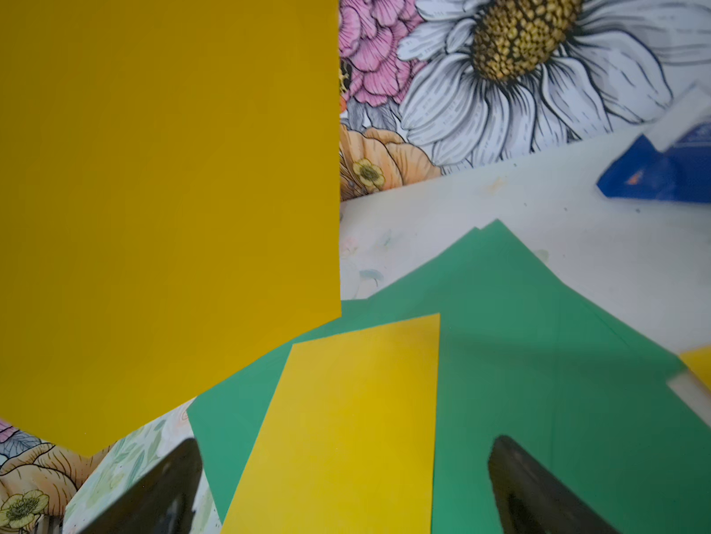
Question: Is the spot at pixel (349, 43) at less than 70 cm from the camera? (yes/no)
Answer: Yes.

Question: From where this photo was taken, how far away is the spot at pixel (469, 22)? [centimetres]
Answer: 32.7 cm.

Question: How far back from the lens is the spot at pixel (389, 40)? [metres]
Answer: 0.377 m.

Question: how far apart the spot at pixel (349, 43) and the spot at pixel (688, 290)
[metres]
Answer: 0.415 m.

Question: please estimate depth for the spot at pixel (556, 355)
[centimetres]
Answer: 21.3 cm.

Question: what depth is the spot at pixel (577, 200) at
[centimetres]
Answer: 29.2 cm.

